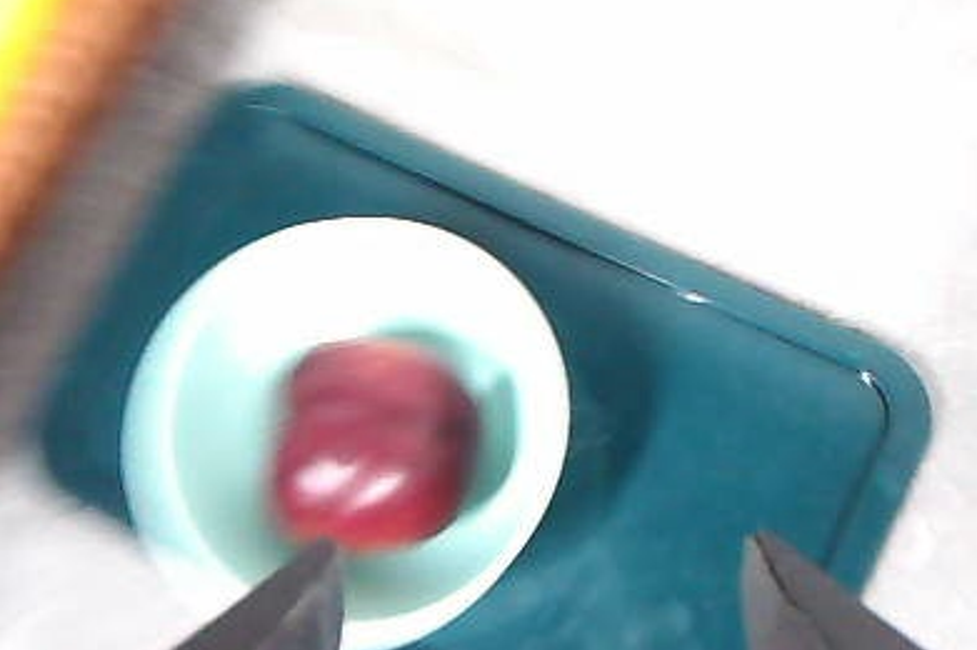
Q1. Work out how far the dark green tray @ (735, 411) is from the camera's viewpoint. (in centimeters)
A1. I'd say 35.6 cm.

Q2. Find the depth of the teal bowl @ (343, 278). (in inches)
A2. It's roughly 13.5 in from the lens.

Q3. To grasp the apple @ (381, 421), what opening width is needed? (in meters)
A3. Around 0.055 m, I'd say.

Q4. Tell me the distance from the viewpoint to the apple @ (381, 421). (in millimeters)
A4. Close to 315 mm.

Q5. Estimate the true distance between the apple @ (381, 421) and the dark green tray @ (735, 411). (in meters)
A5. The distance is about 0.114 m.

